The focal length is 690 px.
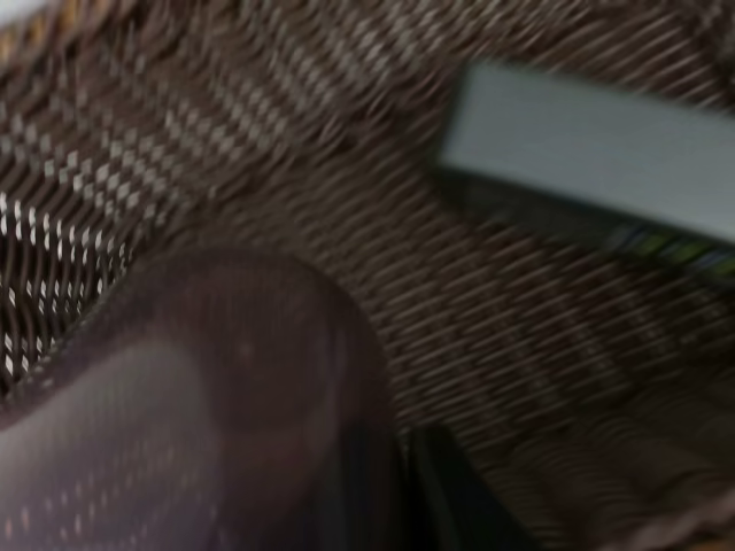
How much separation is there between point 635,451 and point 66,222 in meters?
0.20

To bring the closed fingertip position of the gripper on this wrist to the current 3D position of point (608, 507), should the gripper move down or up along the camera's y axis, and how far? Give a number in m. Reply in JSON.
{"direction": "down", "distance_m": 0.021}

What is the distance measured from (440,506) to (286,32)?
0.17 metres

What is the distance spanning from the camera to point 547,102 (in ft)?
0.60

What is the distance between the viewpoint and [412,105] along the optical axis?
0.25 meters

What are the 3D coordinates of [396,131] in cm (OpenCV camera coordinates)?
(0.8, -5.4, 25.1)

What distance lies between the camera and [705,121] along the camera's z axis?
177 millimetres

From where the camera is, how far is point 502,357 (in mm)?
236

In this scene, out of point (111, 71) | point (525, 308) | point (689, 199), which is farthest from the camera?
point (525, 308)

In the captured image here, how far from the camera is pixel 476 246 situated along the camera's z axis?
0.24 metres

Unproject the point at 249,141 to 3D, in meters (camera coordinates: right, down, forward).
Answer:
(-0.044, -0.049, 0.248)

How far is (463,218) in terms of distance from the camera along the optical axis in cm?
24.4

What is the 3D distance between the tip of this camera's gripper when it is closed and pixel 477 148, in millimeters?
91

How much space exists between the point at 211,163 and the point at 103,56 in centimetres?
6.2

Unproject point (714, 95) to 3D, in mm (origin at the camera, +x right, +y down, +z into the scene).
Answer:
(116, -63, 238)

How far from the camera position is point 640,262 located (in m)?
0.22

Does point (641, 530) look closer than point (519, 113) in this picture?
Yes

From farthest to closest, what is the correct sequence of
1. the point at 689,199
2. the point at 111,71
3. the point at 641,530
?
1. the point at 111,71
2. the point at 689,199
3. the point at 641,530

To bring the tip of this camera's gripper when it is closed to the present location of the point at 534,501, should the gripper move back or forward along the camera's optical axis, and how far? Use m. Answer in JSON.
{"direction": "forward", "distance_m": 0.062}

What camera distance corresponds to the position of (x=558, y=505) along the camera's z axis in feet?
0.57

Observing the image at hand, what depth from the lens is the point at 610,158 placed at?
178mm

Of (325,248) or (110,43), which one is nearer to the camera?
(110,43)

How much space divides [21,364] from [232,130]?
10.0 cm

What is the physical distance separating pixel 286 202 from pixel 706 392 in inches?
5.92

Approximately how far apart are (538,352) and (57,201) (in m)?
0.17

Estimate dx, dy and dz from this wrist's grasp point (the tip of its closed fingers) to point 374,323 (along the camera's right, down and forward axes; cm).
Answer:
(-0.3, -1.5, 12.0)

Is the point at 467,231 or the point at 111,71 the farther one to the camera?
the point at 467,231
